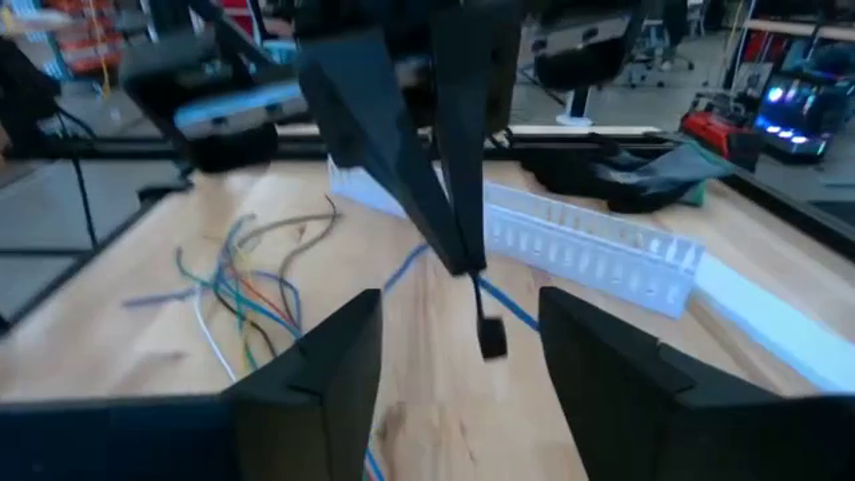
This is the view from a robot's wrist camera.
Does the TCP fall short of the white slotted plastic channel after 10 cm along its heading?
1) Yes
2) No
1)

For the white slotted plastic channel, what's the left/right correction for the gripper?
1) 12.9 cm left
2) 12.9 cm right
2)

